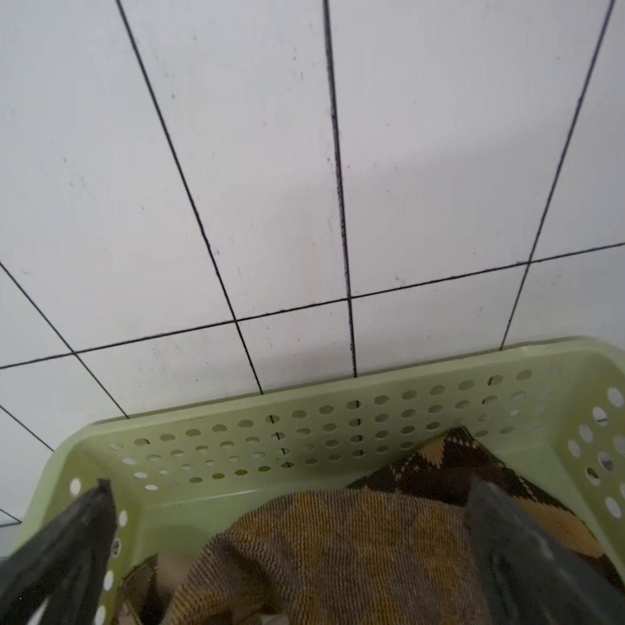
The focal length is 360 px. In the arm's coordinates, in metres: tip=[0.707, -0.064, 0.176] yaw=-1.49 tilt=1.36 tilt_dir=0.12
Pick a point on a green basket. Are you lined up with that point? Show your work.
Green basket: at (571, 412)
Where the gripper would land if it went straight down: (317, 591)
Gap right in the image ≈ 0.145 m
Gap up in the image ≈ 0.082 m
Image right, in the arm's axes = (cos(yaw), sin(yaw)) = (cos(-1.49), sin(-1.49)) = (0.081, -0.997)
Image up, in the arm's axes = (-sin(yaw), cos(yaw)) = (0.997, 0.081)
Move = gap right × image right + gap up × image up = 0.145 × (0.081, -0.997) + 0.082 × (0.997, 0.081) = (0.093, -0.138) m
Goal = tip + move = (0.707, -0.064) + (0.093, -0.138) = (0.800, -0.202) m
Length of the move = √(0.093² + (-0.138)²) = 0.166 m
Lined up (within 0.02 m)? 0.166 ≥ 0.02, so no
